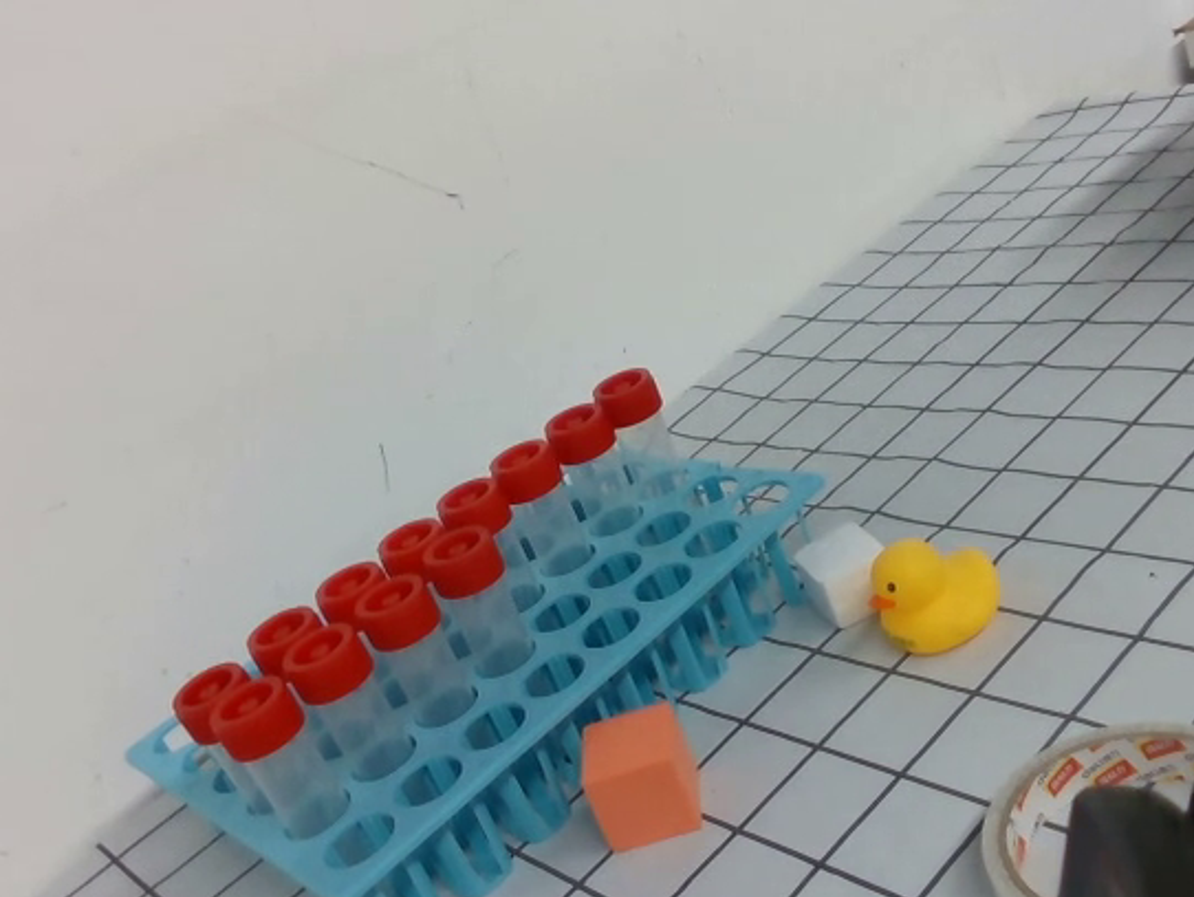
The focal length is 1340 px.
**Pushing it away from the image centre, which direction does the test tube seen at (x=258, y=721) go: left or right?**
left

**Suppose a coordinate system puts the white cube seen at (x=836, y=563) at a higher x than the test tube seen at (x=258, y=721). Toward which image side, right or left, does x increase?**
right

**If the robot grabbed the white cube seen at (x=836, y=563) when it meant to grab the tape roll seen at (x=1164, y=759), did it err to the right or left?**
left

